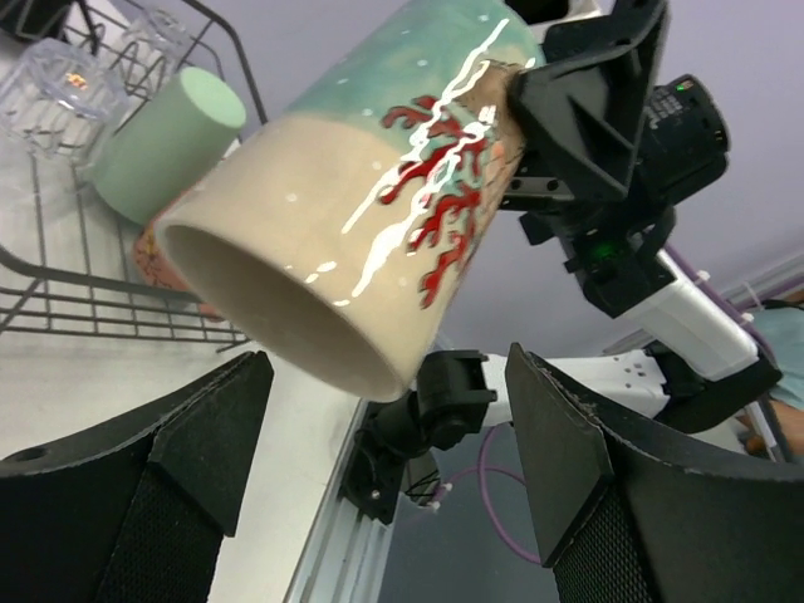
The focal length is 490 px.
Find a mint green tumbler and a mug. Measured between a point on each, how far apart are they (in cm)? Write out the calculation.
Mint green tumbler: at (180, 135), depth ≈ 38.6 cm
Mug: at (342, 225), depth ≈ 12.6 cm
Difference in the image plane ≈ 20.1 cm
Depth difference = 38.6 - 12.6 = 26.0 cm
Total distance = √(difference in the image plane² + depth difference²) = √(20.1² + 26.0²) = 32.9 cm
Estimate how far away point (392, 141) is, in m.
0.140
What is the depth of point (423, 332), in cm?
14.4
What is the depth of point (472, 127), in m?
0.157
